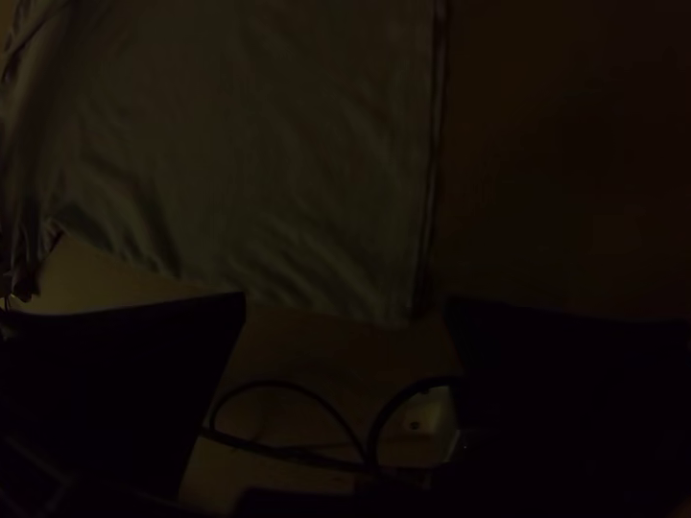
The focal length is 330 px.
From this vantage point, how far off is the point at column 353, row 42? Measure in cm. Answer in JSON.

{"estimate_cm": 18.1}

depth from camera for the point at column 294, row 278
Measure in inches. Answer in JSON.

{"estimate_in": 9.0}

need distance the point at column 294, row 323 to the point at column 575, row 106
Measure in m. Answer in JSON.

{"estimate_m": 0.255}

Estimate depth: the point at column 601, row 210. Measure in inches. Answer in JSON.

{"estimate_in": 7.2}

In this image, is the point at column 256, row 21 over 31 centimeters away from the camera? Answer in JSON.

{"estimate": false}

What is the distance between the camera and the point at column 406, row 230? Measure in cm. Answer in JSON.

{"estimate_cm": 20.8}

